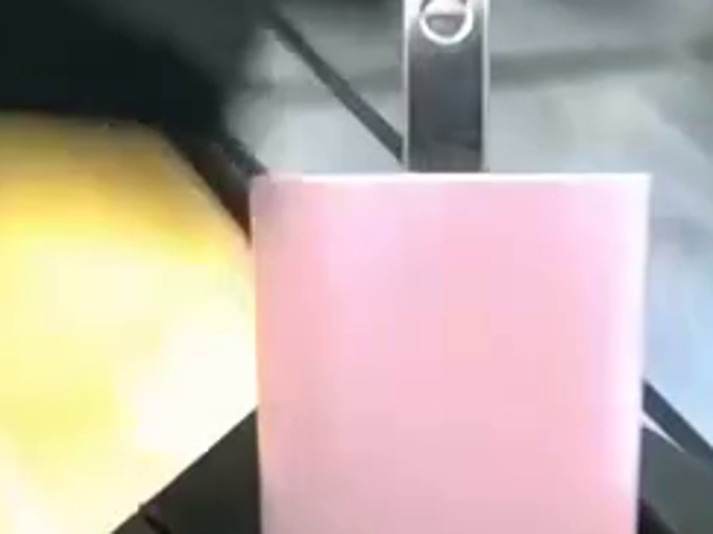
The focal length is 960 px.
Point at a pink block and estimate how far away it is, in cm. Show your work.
Location: (447, 453)
Edges: (265, 489), (635, 489)
Size in the image = 635 − 265 = 370 px
Actual size ≈ 2.6 cm
Distance from the camera = focal length × actual size ÷ size in the image = 960 × 2.6 ÷ 370 = 6.7 cm
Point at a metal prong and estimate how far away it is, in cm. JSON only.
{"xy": [441, 42], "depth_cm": 7.8}
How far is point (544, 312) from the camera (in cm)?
6.1
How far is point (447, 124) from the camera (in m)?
0.076
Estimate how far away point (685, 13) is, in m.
3.525
